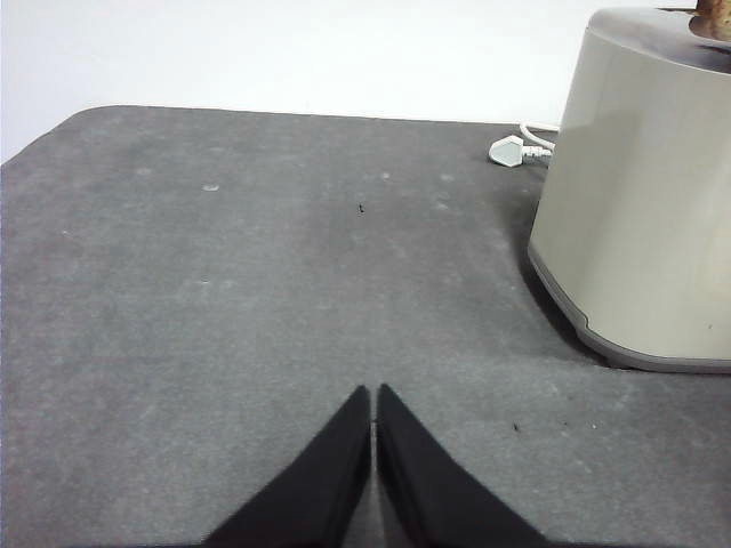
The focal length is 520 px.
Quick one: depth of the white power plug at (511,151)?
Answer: Roughly 23.3 in
